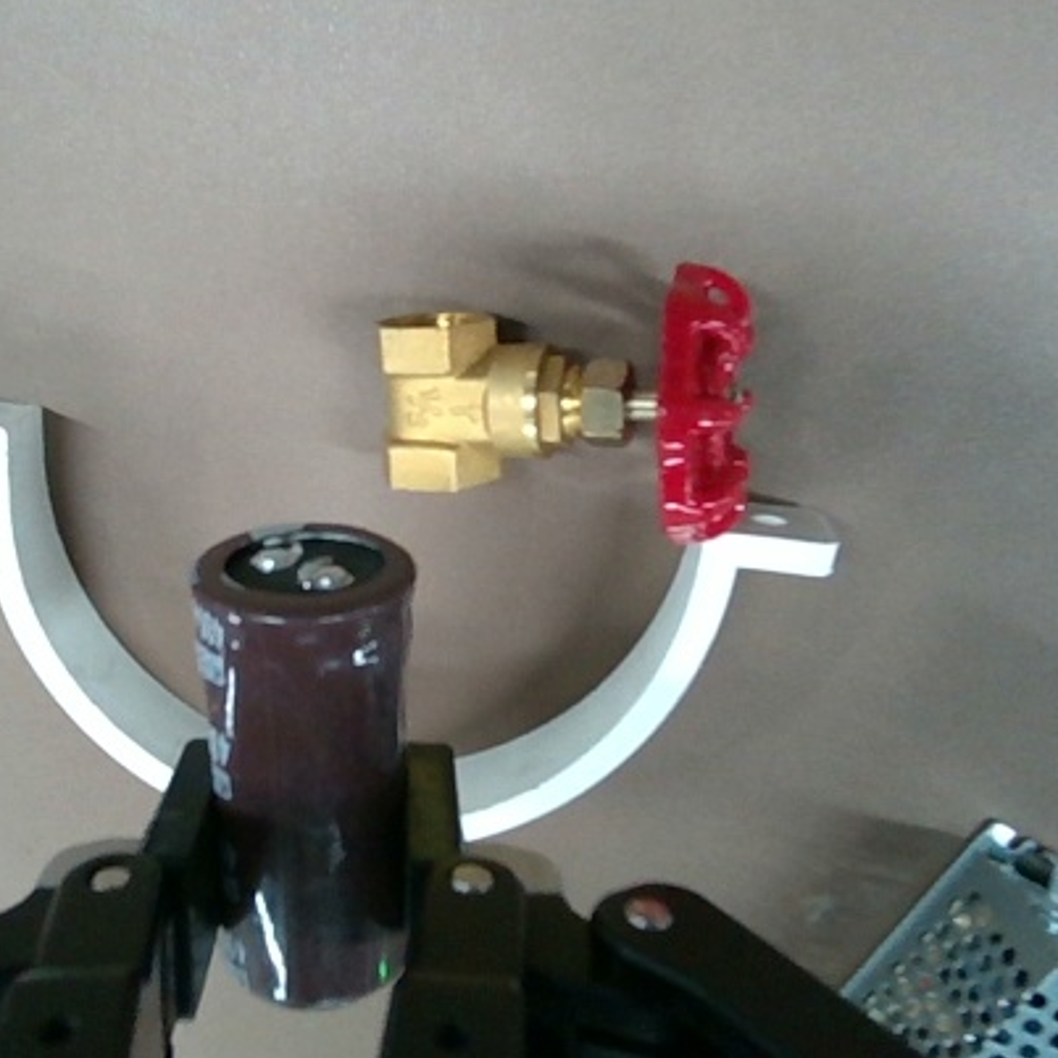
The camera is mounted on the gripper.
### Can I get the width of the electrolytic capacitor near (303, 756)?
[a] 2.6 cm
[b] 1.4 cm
[a]

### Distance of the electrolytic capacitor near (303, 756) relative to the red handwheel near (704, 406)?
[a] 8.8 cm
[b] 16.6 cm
[a]

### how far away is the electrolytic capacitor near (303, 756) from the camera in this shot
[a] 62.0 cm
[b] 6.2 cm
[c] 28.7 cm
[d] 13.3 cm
[d]

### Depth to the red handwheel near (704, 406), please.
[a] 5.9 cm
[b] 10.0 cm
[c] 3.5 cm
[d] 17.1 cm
[d]

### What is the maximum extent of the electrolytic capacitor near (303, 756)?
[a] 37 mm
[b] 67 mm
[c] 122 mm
[b]

